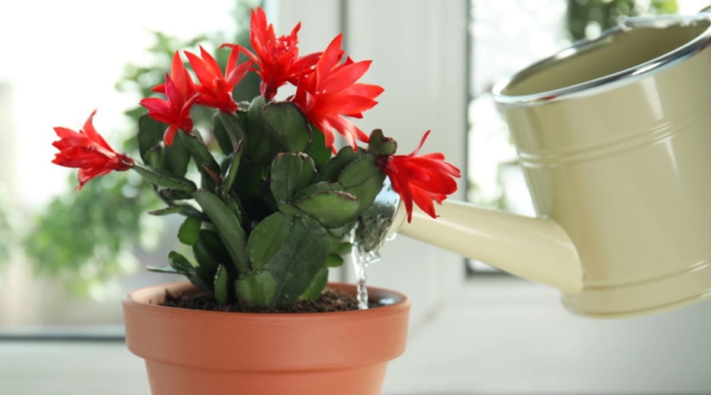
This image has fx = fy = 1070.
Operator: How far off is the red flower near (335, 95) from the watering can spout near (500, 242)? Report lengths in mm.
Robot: 132 mm
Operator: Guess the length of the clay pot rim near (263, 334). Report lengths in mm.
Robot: 133 mm
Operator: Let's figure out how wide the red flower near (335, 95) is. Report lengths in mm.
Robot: 52 mm
